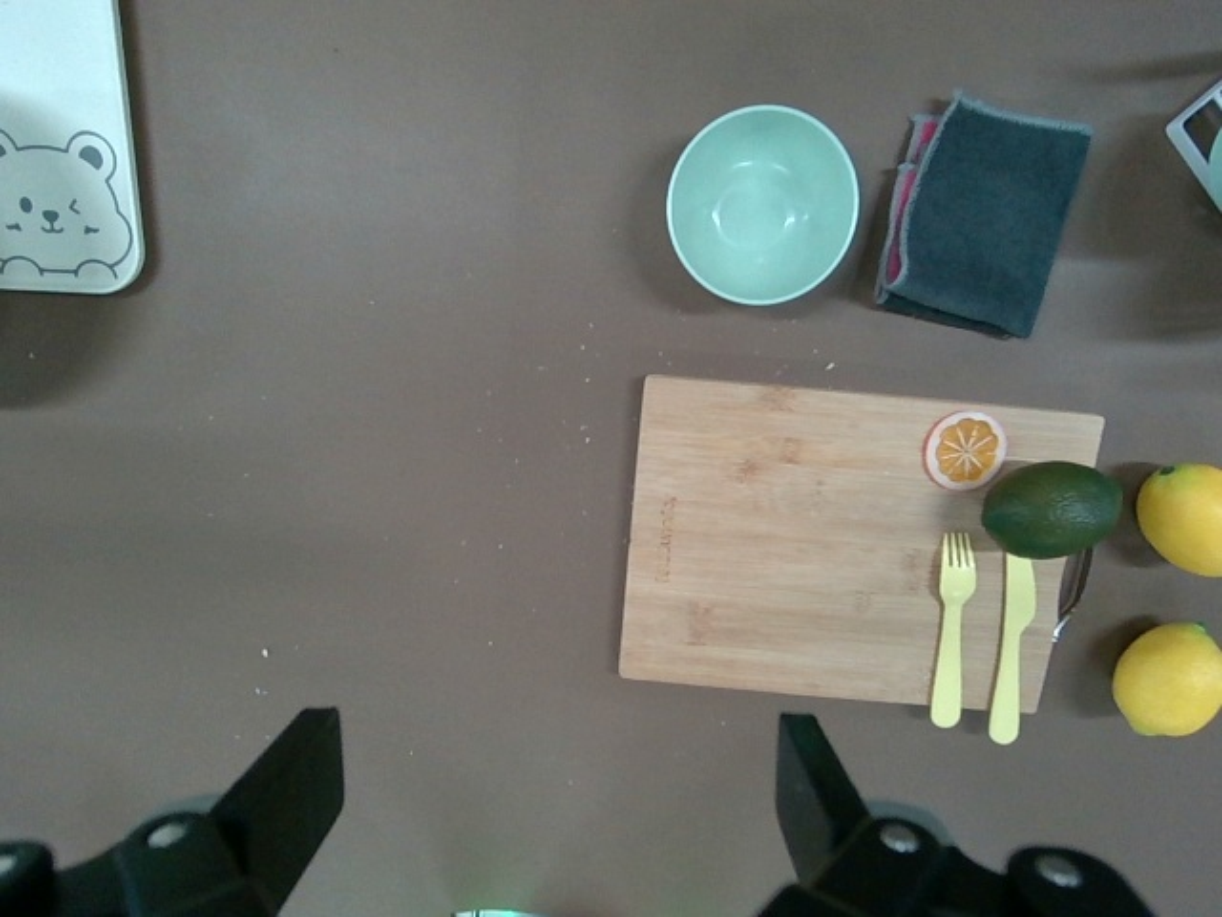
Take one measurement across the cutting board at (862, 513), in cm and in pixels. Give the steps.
Physical size ≈ 23.5 cm
Opposite edges: (847, 697), (873, 396)
Size in pixels = √((873 - 847)² + (697 - 396)²) = 302 px
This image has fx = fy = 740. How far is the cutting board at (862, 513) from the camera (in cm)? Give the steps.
Distance = focal length × physical size / size in pixels = 740 × 23.5 / 302 = 57.6 cm
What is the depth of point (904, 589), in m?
0.55
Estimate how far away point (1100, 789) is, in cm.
59.4
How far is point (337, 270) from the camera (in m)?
0.53
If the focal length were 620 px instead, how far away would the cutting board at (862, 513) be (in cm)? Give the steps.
Distance = focal length × physical size / size in pixels = 620 × 23.5 / 302 = 48.2 cm
